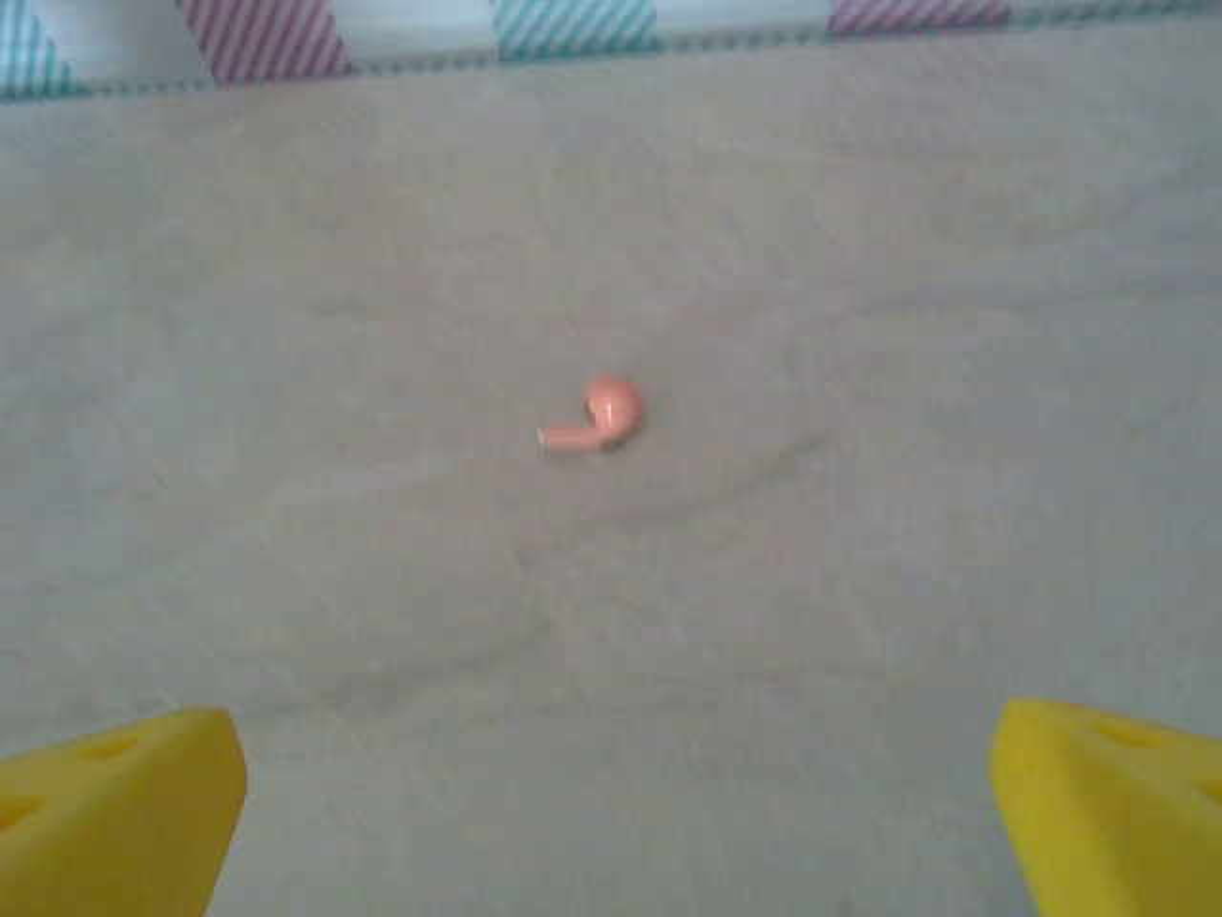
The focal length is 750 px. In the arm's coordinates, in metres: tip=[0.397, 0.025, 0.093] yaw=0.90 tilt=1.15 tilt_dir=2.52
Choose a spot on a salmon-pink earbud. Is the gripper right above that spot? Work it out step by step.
Salmon-pink earbud: pixel (613, 400)
Going straight down, the gripper lands at: (651, 874)
Error right in the picture: about -0.005 m
Error up in the picture: about 0.124 m
Picture right, in the arm's axes = (cos(yaw), sin(yaw)) = (cos(0.90), sin(0.90)) = (0.622, 0.783)
Picture up, in the arm's axes = (-sin(yaw), cos(yaw)) = (-0.783, 0.622)
Move = error right * picture right + error up * picture up = -0.005 * (0.622, 0.783) + 0.124 * (-0.783, 0.622) = (-0.100, 0.073) m
Goal = tip + move = (0.397, 0.025) + (-0.100, 0.073) = (0.297, 0.098) m
Distance to move = sqrt((-0.100)^2 + 0.073^2) = 0.124 m
Lined up (within 0.02 m)? 0.124 >= 0.02, so no
